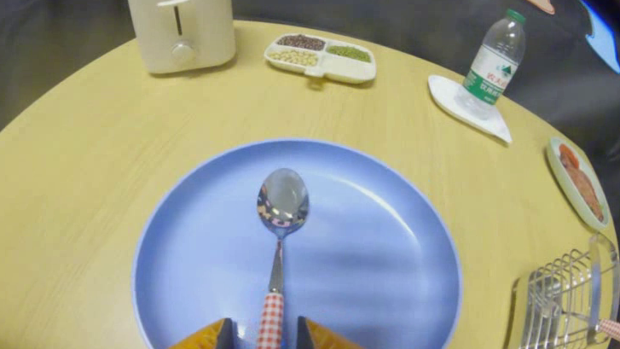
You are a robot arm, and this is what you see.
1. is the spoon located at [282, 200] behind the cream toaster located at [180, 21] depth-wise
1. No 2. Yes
1
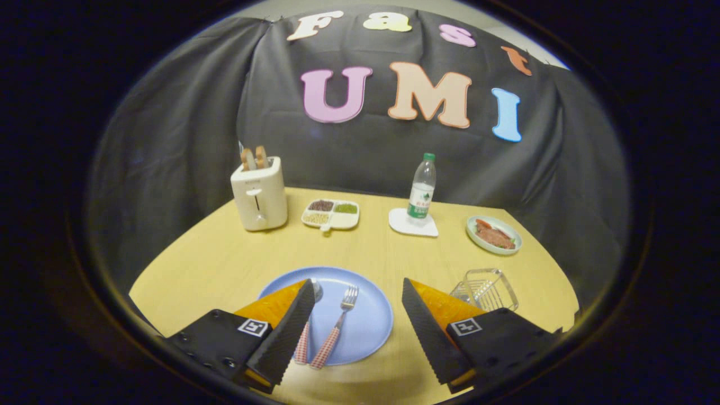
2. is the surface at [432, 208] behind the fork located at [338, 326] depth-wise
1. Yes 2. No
1
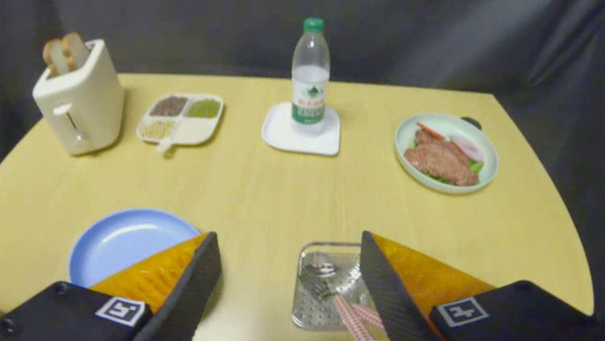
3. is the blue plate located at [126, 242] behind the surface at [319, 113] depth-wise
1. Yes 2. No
2
